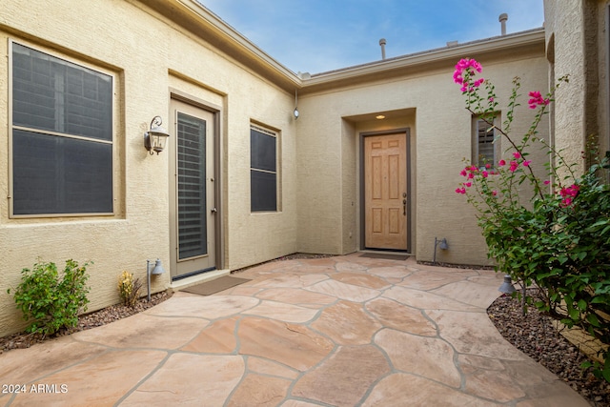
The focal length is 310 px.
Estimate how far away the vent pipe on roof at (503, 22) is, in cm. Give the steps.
Edges: (503, 12), (503, 35)
Physical size ≈ 38.5 cm
Size in pixels = 35 − 12 = 23 px
Distance from the camera = focal length × physical size / size in pixels = 310 × 38.5 / 23 = 518.9 cm
